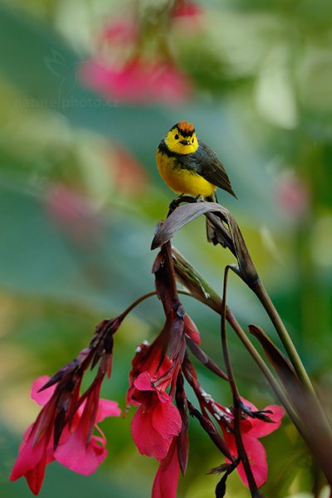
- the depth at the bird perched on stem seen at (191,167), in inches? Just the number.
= 35.1
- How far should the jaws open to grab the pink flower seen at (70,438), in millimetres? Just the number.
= 102
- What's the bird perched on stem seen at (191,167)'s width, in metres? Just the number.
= 0.047
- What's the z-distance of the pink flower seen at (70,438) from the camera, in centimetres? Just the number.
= 110.7
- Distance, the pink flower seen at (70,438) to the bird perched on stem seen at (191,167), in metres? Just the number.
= 0.357
